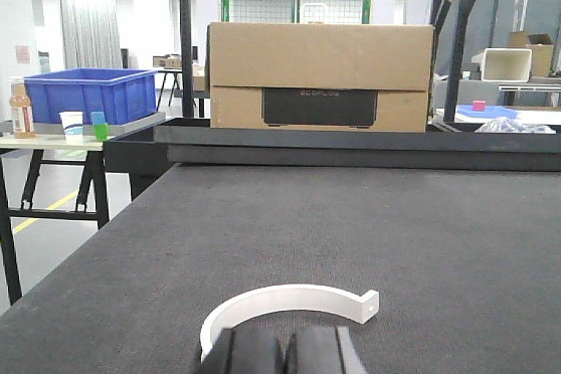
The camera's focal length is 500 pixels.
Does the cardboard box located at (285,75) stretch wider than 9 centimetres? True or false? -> true
